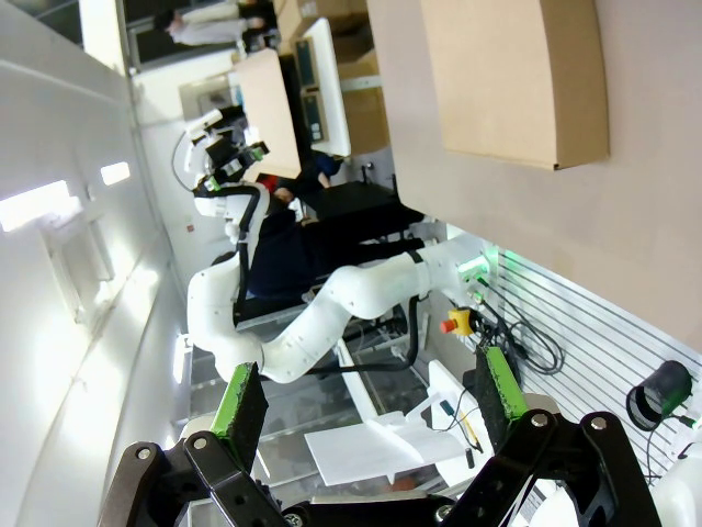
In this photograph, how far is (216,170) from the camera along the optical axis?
75.7cm

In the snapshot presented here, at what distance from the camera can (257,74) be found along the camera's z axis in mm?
1598

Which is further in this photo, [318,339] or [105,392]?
[105,392]

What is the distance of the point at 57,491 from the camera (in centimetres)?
139.1

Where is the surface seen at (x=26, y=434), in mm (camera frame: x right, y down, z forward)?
(-1580, 789, 1348)

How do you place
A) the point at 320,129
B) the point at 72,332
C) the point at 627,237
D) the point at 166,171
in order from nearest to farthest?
the point at 627,237 < the point at 320,129 < the point at 72,332 < the point at 166,171

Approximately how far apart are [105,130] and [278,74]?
10.551 feet

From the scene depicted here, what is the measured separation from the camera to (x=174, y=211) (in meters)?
5.434

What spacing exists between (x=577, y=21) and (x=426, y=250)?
2.260 feet

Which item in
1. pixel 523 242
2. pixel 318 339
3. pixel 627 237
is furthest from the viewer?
pixel 318 339

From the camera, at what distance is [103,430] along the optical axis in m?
2.100

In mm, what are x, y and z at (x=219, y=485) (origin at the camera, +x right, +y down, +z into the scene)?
(-31, 50, 81)

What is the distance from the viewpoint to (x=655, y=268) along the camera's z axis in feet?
1.246

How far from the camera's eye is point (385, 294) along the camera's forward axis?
35.28 inches

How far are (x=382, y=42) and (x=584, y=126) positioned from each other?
0.674m

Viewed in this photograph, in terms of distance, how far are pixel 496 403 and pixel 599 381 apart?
75.1cm

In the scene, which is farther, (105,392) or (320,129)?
(105,392)

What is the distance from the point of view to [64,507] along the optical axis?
138.2cm

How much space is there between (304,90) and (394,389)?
2738 millimetres

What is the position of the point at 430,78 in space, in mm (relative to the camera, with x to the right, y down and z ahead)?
(161, -395, 739)

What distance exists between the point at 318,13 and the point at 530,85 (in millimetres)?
2334

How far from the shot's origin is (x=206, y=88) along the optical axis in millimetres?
5063

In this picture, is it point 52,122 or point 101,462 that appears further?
point 52,122
